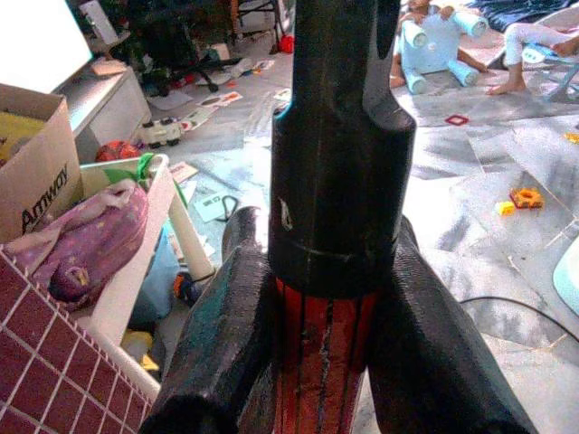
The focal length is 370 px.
In this picture, how far from the camera is the surface at (128, 400)? I need it in inches. -> 21.0
Would you say the surface at (81, 275) lies more than 10 inches from where the camera is? -> yes
Judging from the image, how far is the surface at (90, 289) from the surface at (245, 250)? I need it in inches. -> 23.2
Which of the surface at (529, 316) or the surface at (90, 289) is the shorter distance from the camera? -> surface at (90, 289)
Does the camera see the surface at (47, 394) at a greater distance than the surface at (134, 165)? -> no
